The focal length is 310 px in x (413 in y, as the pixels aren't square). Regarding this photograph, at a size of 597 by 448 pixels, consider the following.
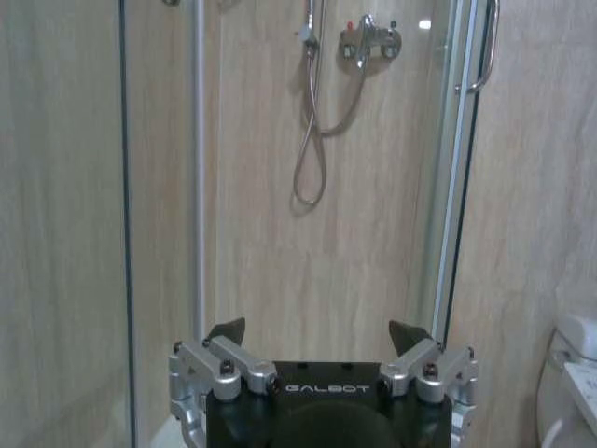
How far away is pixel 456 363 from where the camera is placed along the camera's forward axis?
0.149m

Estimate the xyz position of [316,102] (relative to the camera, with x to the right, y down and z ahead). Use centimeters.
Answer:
(4.5, -33.7, 111.3)

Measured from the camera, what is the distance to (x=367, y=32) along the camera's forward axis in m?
0.982

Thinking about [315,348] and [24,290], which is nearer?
[24,290]

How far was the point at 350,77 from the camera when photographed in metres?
1.078

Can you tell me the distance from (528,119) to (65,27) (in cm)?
124.7

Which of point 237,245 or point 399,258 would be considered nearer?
point 399,258

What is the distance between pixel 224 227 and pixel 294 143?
1.256 feet

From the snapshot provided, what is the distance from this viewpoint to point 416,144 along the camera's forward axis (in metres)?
1.047

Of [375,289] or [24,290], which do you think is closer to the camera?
[24,290]

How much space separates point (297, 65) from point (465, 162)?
67.6 cm

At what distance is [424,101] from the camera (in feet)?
3.381

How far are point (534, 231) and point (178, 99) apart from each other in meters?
1.191

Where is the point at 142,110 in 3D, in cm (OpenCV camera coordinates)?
(-45.0, -24.0, 84.5)

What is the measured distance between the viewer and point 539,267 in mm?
990

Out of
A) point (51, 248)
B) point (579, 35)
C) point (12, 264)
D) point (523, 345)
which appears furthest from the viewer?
point (523, 345)

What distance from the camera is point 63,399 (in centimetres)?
68.6

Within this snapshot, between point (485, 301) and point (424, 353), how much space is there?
105.2cm

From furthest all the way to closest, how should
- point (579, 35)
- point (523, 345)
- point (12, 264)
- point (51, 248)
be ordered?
point (523, 345) → point (579, 35) → point (51, 248) → point (12, 264)

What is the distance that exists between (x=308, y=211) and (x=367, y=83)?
1.307 ft

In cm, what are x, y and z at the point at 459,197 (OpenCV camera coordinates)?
(34.3, -4.7, 67.6)

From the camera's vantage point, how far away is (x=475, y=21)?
62.7 centimetres

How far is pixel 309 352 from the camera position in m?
1.204
